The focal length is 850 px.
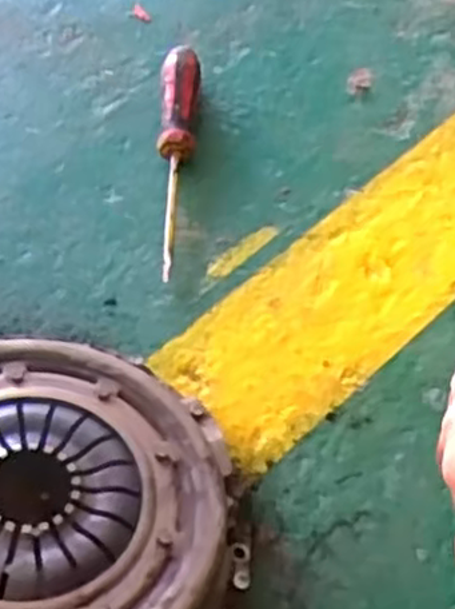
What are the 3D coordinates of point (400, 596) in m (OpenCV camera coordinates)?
(0.105, 0.177, 0.530)

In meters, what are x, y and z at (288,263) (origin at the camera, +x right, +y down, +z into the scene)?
(0.046, -0.031, 0.639)

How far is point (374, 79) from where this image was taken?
0.722m

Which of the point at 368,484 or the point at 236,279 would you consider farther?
the point at 236,279

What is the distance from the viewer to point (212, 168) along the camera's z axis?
0.679 meters

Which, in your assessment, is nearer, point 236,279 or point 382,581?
point 382,581

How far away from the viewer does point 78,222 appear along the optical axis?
65.7 centimetres

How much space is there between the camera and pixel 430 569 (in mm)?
537

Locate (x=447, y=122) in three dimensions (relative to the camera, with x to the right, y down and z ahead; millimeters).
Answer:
(184, -152, 703)

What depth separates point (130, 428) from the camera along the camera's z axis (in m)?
0.531

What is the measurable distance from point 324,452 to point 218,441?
0.077m

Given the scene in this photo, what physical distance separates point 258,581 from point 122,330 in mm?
196

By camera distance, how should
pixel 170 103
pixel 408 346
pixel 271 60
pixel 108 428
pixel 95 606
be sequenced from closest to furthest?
pixel 95 606 → pixel 108 428 → pixel 408 346 → pixel 170 103 → pixel 271 60

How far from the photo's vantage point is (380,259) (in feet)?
2.101

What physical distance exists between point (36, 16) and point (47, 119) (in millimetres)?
120

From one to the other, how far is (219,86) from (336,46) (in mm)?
115

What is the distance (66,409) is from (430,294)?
10.91 inches

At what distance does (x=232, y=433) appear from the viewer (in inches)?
22.66

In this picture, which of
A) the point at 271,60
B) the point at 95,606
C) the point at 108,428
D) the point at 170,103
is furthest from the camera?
the point at 271,60

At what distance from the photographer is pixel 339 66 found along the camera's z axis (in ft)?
2.411

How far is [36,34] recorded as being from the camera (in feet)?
2.449

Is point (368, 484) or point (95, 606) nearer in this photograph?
point (95, 606)

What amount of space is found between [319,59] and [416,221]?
0.184 metres
